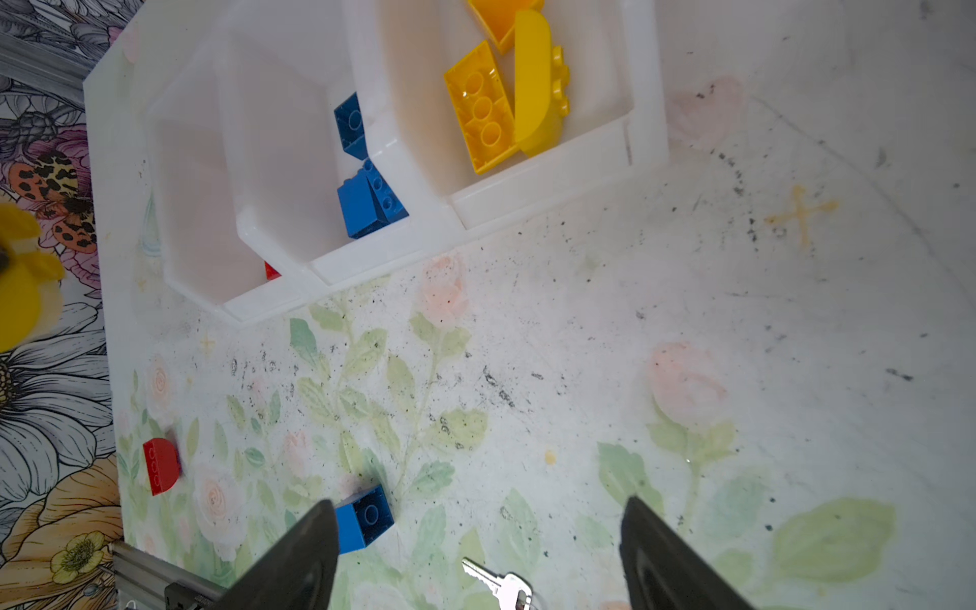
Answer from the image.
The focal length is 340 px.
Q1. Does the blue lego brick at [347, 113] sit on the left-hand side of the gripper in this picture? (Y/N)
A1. Y

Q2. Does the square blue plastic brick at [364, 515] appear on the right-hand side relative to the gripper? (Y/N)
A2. N

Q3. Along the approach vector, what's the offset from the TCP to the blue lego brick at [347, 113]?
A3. 0.230 m

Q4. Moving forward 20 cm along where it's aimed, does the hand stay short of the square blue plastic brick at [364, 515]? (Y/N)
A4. N

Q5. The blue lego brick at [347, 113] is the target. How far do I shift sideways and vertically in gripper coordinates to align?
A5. left: 0.102 m, then up: 0.102 m

